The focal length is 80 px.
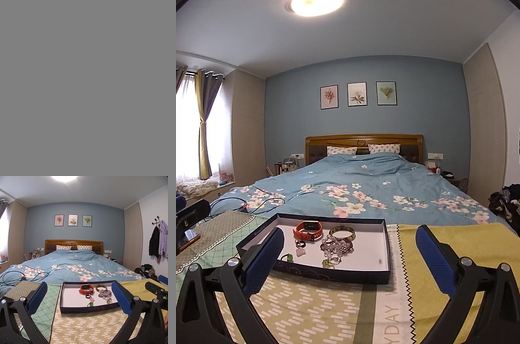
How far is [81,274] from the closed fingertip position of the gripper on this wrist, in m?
0.608

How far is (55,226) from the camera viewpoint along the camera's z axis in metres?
2.294

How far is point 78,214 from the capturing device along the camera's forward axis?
90.29 inches

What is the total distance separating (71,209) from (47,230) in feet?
3.545

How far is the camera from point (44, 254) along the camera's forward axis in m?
2.390

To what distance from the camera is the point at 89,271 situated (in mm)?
949

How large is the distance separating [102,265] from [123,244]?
185.5 centimetres

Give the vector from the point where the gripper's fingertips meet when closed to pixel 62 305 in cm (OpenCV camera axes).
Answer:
(-6.9, 13.7, 12.3)

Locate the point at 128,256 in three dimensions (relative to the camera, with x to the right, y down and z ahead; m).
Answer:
(1.487, -0.123, 2.360)

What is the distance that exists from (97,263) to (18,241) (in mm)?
2559

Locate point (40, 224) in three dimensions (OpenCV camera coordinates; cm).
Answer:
(-145.0, -119.8, 222.9)

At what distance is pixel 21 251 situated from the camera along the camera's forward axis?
2.174 m

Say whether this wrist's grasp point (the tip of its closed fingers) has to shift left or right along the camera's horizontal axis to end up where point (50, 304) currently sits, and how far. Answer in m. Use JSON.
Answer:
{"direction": "left", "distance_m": 0.116}

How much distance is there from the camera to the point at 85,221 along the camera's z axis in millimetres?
2356

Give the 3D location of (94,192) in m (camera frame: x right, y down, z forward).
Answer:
(0.340, -1.858, 1.592)

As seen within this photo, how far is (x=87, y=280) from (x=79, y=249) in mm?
1680

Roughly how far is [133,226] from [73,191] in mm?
2052

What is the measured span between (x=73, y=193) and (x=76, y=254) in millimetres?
1797

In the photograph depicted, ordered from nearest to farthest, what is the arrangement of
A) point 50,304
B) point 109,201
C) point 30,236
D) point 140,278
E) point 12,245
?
point 50,304 → point 140,278 → point 12,245 → point 109,201 → point 30,236

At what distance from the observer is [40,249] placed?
236.0 cm

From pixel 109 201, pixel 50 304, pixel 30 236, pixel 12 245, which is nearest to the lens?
pixel 50 304

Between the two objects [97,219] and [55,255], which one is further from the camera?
[97,219]

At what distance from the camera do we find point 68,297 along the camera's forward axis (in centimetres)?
31.1

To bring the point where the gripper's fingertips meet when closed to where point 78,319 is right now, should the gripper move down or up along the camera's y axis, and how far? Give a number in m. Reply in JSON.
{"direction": "down", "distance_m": 0.153}

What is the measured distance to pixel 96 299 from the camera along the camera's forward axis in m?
0.308

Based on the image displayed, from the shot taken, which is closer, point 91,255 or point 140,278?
point 140,278

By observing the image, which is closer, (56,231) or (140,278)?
(140,278)
